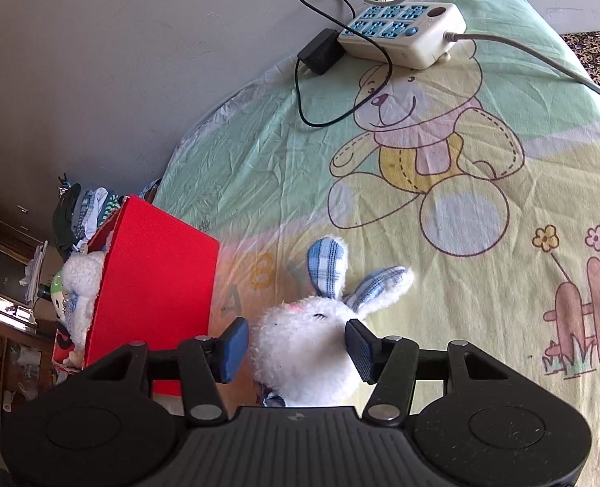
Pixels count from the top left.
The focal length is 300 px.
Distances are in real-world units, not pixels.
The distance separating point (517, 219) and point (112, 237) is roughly 13.3 inches.
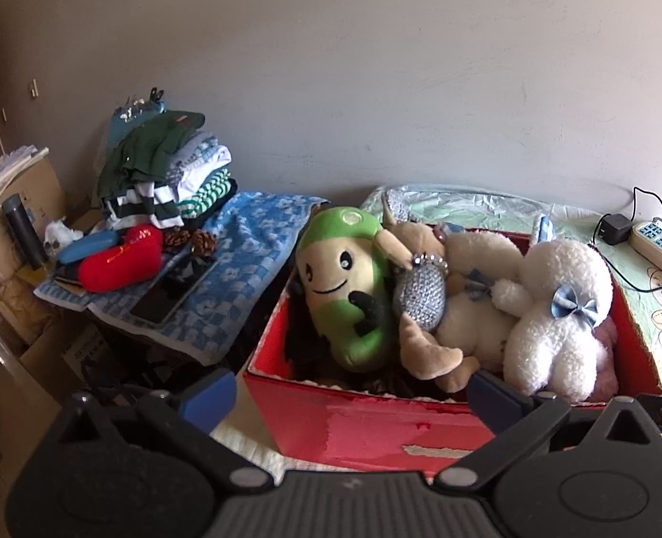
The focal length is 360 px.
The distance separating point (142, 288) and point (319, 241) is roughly 16.2 inches.
